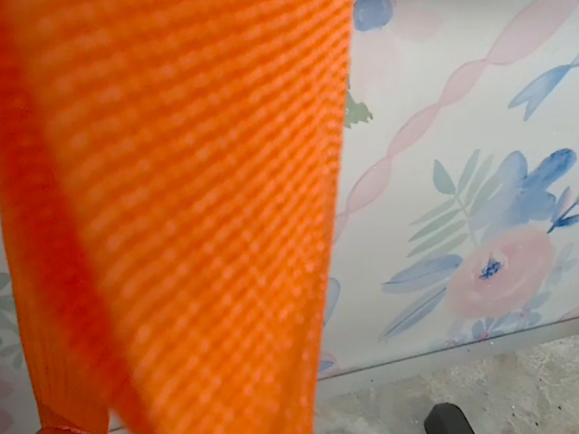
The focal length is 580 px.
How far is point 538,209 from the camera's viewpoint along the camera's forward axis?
0.57m

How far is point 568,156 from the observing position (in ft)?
1.75

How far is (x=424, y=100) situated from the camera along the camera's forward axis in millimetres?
421

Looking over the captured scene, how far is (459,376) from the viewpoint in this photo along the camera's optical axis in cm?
59.9

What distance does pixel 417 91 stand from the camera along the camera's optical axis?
414mm

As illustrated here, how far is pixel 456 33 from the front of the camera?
39.6 cm

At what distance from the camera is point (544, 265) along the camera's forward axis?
2.068ft

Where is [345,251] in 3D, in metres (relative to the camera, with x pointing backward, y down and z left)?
(-0.489, 0.025, -0.047)

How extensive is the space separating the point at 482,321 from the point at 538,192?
162 mm

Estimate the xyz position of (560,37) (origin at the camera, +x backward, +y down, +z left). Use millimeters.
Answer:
(-437, -132, -211)

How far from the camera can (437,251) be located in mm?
541
